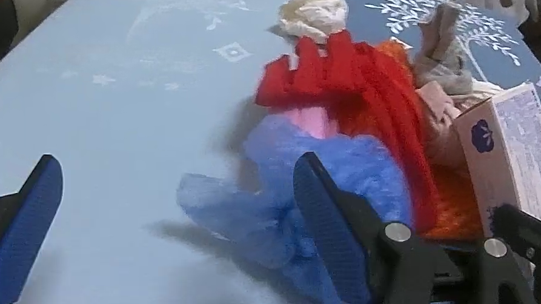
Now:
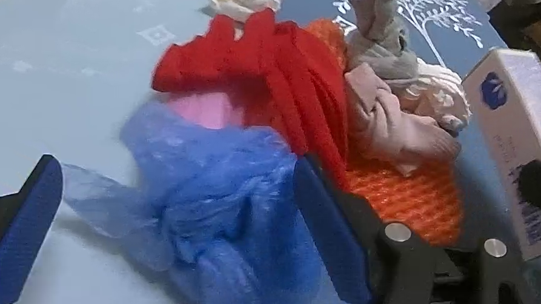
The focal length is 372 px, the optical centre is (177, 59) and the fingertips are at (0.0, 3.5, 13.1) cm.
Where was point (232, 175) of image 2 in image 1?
[353, 177]
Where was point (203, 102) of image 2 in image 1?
[305, 115]
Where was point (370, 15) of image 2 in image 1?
[435, 37]
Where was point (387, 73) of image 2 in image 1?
[449, 89]
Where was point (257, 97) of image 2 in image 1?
[347, 110]
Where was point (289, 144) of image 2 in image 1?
[388, 150]
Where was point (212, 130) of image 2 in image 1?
[321, 139]
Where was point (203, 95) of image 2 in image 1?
[304, 109]
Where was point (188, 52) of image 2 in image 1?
[288, 70]
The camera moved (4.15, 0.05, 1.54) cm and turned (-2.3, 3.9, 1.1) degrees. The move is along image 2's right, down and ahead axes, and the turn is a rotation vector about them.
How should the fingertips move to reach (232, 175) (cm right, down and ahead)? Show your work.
Match in image 1: (353, 177)
Lens distortion: too large to triangulate
Depth ≈ 11.9 cm
Right of the camera ≈ 1.8 cm
Down from the camera ≈ 3.9 cm
Offset = (right, down, depth) - fingertips = (1.8, 3.9, 11.9) - (0.0, 3.5, 13.1) = (1.8, 0.4, -1.2) cm
Would the fingertips close on that exact spot? yes
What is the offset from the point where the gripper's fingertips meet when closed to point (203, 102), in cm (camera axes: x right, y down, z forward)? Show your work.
Match in image 1: (305, 115)
Lens distortion: too large to triangulate
Depth ≈ 17.1 cm
Right of the camera = (x - centre x) × depth / focal length = (203 - 177) × 17.1 / 372 = 1.2 cm
Down from the camera = (y - centre y) × depth / focal length = (102 - 59) × 17.1 / 372 = 2.0 cm
Offset = (right, down, depth) - fingertips = (1.2, 2.0, 17.1) - (0.0, 3.5, 13.1) = (1.2, -1.5, 4.0) cm
Would the fingertips close on that exact spot? no
